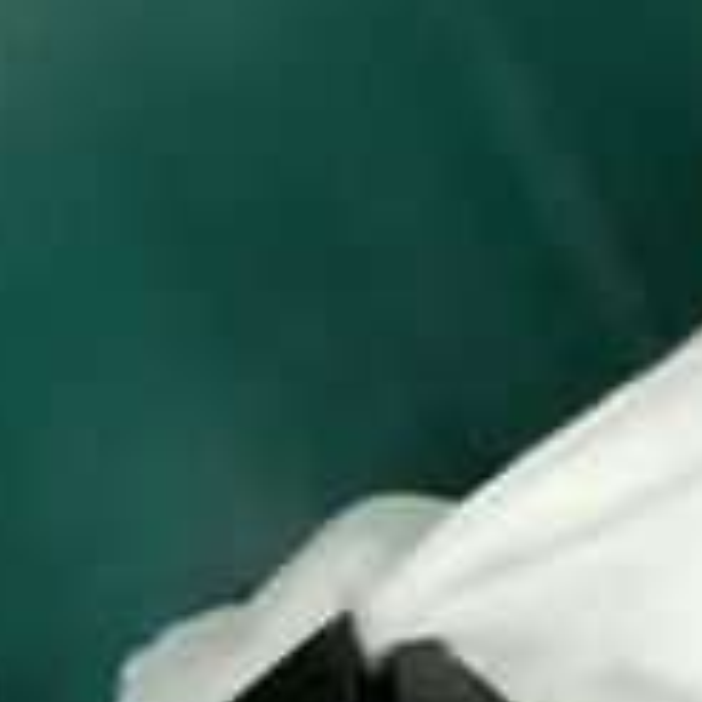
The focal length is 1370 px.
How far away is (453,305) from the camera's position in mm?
383

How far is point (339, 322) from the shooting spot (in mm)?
386

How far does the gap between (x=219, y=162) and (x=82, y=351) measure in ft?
0.219

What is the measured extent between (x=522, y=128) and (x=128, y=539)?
0.525ft

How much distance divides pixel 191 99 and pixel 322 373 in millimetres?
90

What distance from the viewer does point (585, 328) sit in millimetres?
376

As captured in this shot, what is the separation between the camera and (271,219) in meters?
0.394

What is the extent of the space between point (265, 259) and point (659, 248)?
110 mm

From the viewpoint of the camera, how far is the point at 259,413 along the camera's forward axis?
38.5 cm

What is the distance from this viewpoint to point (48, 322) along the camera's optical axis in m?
0.398

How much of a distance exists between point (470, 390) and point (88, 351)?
110mm

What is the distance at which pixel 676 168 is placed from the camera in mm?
382

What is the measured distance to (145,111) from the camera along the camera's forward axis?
0.405 meters

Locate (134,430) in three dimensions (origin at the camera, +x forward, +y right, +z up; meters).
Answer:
(0.389, -0.061, -0.023)

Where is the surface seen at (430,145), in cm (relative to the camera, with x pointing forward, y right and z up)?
(39.2, 2.3, 5.8)

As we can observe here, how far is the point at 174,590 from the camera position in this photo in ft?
1.243

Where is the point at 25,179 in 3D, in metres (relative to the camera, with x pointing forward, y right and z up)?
(0.406, -0.095, 0.050)
